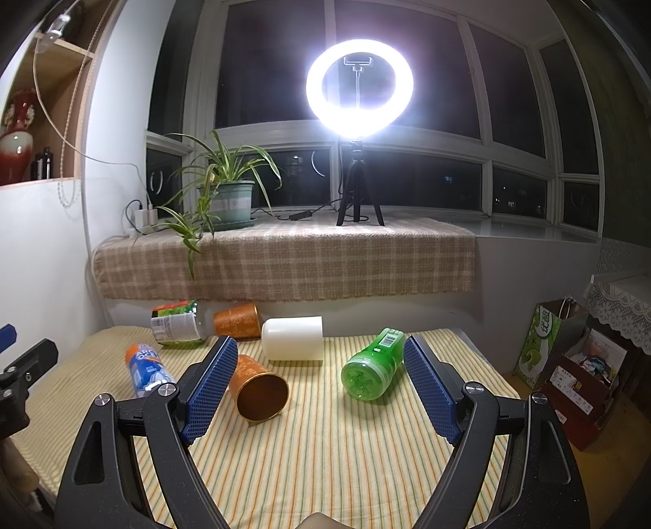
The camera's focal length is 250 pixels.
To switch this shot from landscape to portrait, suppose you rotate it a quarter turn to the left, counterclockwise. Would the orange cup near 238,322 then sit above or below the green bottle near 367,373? below
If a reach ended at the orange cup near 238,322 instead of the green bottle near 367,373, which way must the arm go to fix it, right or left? right
